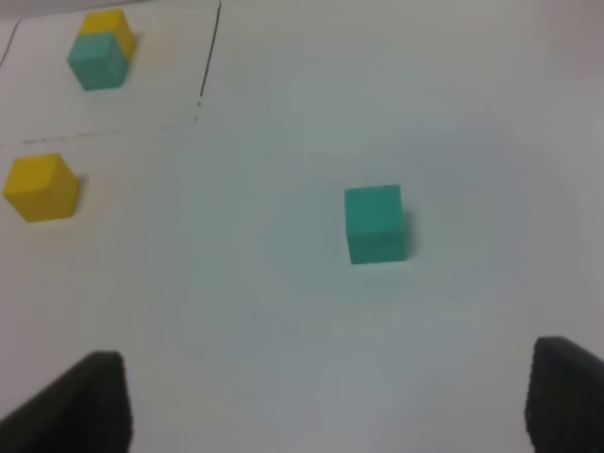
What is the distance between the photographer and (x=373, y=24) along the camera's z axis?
595 mm

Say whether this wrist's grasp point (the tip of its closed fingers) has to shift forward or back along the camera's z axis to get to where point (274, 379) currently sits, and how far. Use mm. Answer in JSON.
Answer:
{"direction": "forward", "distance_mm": 253}

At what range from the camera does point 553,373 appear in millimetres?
101

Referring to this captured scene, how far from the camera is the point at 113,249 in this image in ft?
1.506

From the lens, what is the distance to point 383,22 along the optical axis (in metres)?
0.593

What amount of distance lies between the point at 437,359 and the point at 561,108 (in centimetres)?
25.6

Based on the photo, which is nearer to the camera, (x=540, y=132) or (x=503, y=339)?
(x=503, y=339)

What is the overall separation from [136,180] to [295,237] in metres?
0.160

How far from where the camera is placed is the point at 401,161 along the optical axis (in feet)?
1.561

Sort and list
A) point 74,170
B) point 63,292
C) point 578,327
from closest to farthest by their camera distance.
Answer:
1. point 578,327
2. point 63,292
3. point 74,170

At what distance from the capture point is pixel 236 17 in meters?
0.636

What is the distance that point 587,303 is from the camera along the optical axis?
0.378 m

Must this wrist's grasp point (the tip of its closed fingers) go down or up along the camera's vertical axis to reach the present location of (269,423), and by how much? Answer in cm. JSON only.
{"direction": "down", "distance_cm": 9.1}

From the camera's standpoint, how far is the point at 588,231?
41.1 cm

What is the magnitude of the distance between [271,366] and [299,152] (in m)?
0.197

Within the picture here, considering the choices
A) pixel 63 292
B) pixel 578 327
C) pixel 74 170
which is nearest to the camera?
pixel 578 327

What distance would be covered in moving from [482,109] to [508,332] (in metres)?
0.213

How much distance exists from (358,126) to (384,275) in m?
0.156

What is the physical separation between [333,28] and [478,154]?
0.226 m

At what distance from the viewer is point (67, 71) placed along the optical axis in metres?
0.617

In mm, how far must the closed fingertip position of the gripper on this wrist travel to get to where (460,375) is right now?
265

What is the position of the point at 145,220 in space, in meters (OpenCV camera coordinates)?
(-0.130, -0.006, 0.474)

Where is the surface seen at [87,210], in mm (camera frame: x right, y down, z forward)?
(-183, -14, 489)

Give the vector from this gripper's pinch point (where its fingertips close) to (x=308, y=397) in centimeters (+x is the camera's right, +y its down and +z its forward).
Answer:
(0.0, 7.7, 24.3)

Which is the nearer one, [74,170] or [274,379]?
[274,379]

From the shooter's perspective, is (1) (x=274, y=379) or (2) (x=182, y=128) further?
(2) (x=182, y=128)

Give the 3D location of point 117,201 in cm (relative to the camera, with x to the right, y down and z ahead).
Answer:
(-15.9, -2.2, 49.1)
